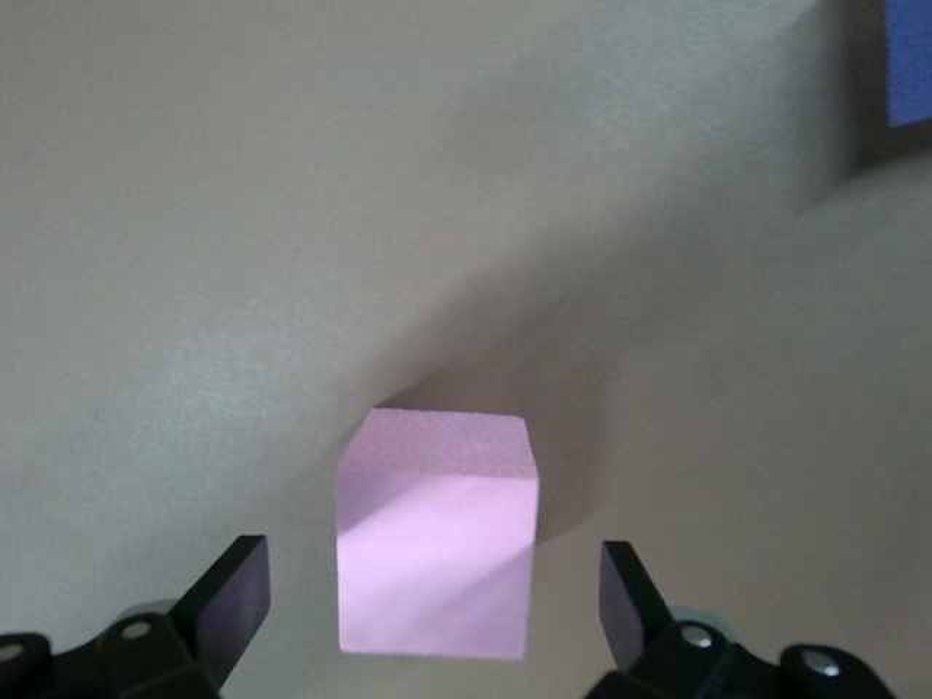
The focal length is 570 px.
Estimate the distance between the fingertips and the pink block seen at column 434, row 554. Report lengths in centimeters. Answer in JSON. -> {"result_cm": 0.4}
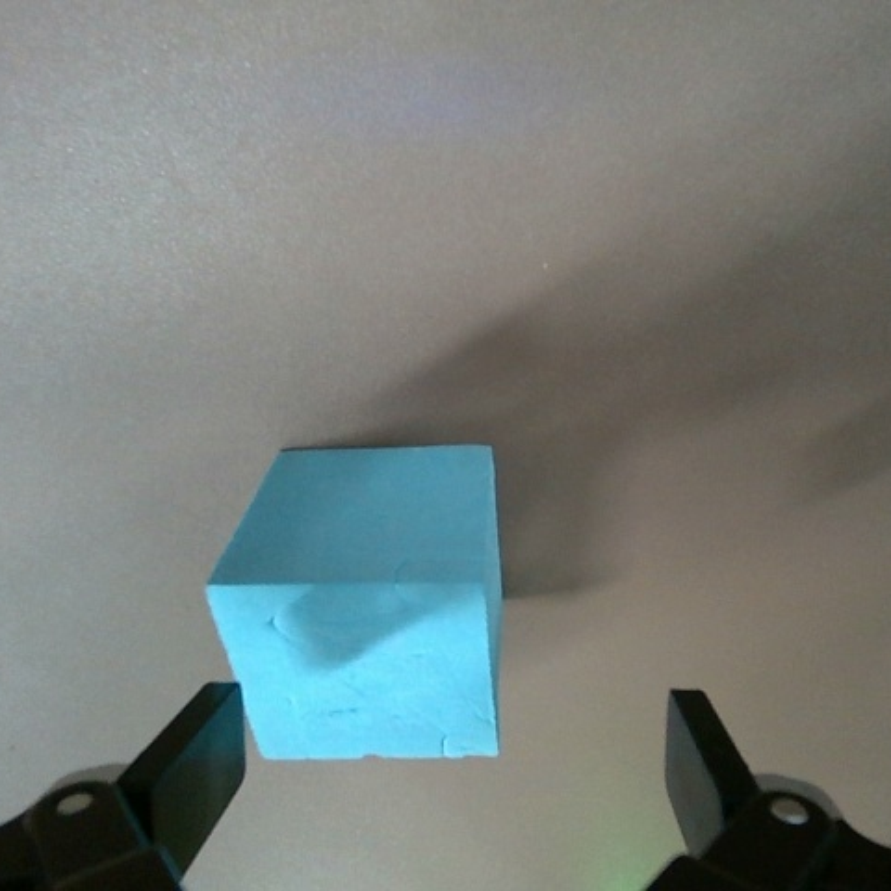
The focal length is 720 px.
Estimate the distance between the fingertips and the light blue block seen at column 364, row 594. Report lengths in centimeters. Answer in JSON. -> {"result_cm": 3.9}
